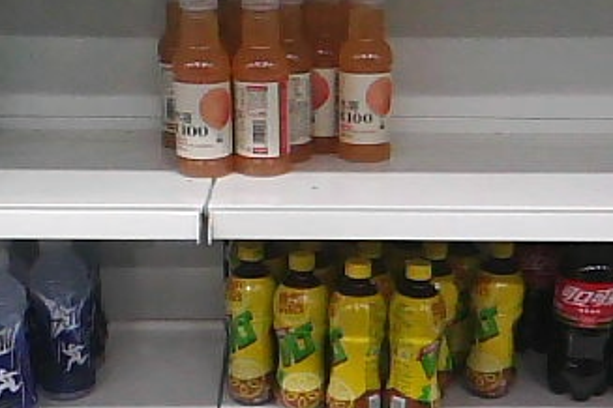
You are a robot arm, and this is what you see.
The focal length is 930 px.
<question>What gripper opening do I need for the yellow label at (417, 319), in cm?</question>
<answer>Something like 5.6 cm.</answer>
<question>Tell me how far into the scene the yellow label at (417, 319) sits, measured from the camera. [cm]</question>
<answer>It's 104.8 cm away.</answer>
